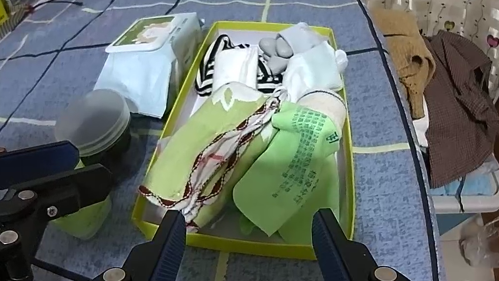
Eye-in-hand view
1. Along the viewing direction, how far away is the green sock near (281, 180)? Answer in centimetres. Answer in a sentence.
The z-distance from the camera to the green sock near (281, 180) is 20.2 centimetres.
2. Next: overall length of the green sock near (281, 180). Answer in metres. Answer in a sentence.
Judging from the image, the green sock near (281, 180) is about 0.085 metres long.
